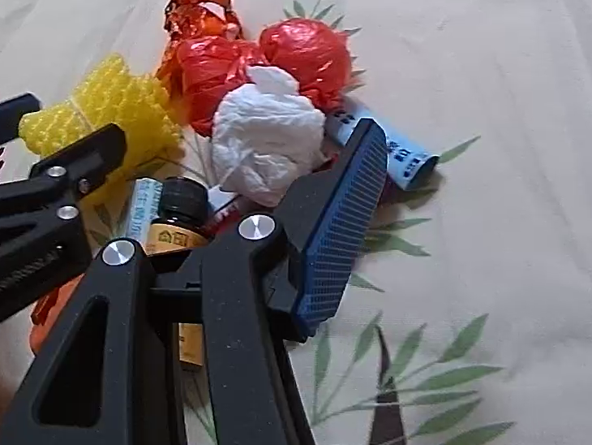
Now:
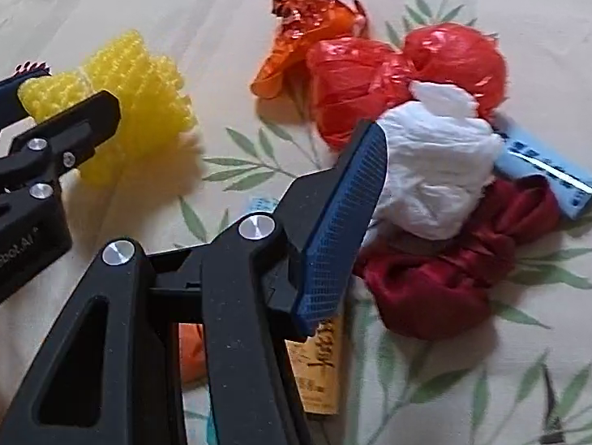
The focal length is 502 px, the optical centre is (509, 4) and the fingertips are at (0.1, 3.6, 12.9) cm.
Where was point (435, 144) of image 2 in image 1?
[258, 117]
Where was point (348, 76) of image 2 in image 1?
[206, 69]
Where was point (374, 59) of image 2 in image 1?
[231, 54]
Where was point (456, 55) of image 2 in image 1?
[299, 45]
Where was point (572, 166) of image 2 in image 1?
[410, 142]
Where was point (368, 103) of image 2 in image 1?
[222, 90]
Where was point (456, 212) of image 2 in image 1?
[281, 179]
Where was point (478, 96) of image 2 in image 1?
[316, 79]
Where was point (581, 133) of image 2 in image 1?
[424, 113]
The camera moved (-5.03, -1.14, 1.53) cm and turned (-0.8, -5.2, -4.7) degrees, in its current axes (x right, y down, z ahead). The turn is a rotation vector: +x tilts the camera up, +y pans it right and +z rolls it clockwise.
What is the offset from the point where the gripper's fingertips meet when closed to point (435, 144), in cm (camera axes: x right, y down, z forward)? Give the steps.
Same point in image 1: (258, 117)
Lens distortion: too large to triangulate
Estimated depth ≈ 14.1 cm
Right of the camera ≈ -2.1 cm
Down from the camera ≈ 4.1 cm
Offset = (right, down, depth) - fingertips = (-2.1, 4.1, 14.1) - (0.1, 3.6, 12.9) = (-2.2, 0.5, 1.2) cm
Between the fingers? maybe
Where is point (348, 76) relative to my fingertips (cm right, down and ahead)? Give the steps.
Same point in image 1: (206, 69)
Lens distortion: too large to triangulate
Estimated depth ≈ 17.0 cm
Right of the camera ≈ -5.7 cm
Down from the camera ≈ 2.6 cm
Offset = (right, down, depth) - fingertips = (-5.7, 2.6, 17.0) - (0.1, 3.6, 12.9) = (-5.8, -1.0, 4.1) cm
Between the fingers? no
